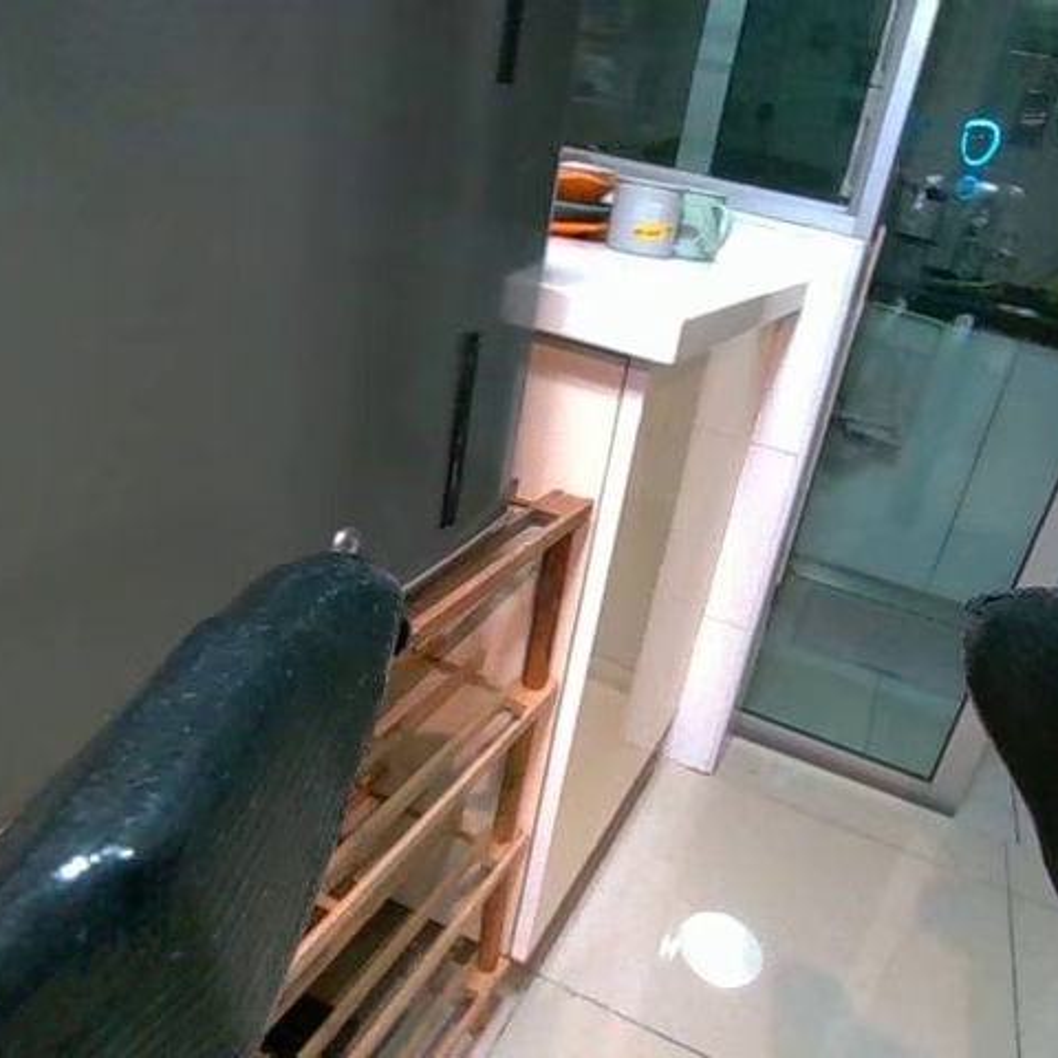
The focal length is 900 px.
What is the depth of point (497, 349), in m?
0.564
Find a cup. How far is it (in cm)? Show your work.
Pixel: (646, 214)
Edges: (612, 211), (677, 224)
Apparent size = sqrt((677 - 612)**2 + (224 - 211)**2) = 66 px
Actual size ~ 7.4 cm
Depth = focal length * actual size / apparent size = 900 * 7.4 / 66 = 100.9 cm
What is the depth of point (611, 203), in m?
1.024
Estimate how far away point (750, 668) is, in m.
1.419
